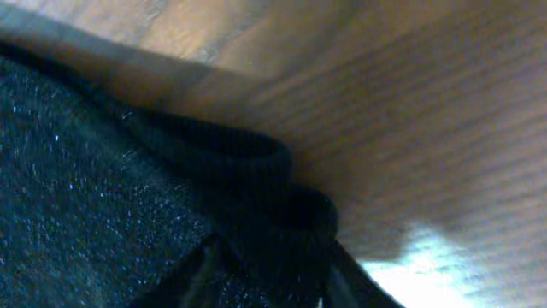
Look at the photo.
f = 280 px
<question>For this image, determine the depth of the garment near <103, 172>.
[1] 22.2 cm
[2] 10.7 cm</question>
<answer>2</answer>
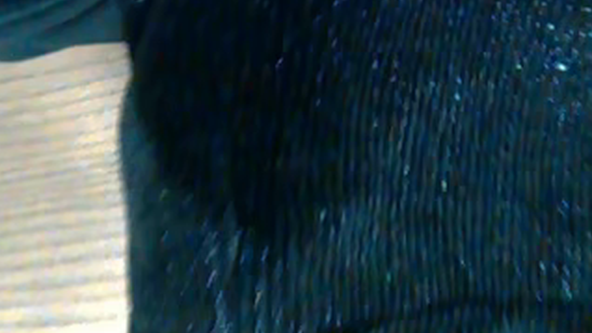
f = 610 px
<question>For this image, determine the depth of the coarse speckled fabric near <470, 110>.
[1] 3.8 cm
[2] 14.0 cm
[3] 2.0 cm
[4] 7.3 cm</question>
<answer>2</answer>
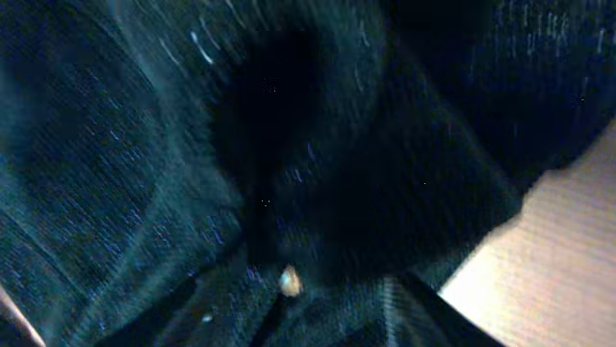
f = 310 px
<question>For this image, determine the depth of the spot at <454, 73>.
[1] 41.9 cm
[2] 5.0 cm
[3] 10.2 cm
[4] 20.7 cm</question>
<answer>3</answer>
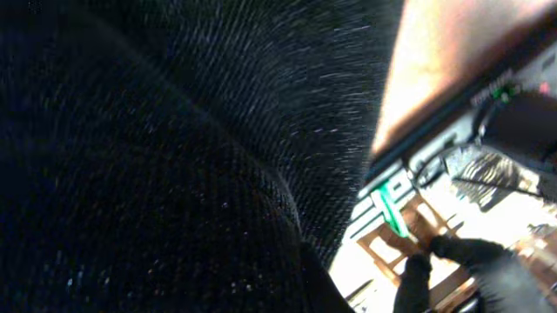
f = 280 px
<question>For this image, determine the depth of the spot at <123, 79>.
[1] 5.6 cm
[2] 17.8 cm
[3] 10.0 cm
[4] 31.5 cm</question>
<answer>3</answer>
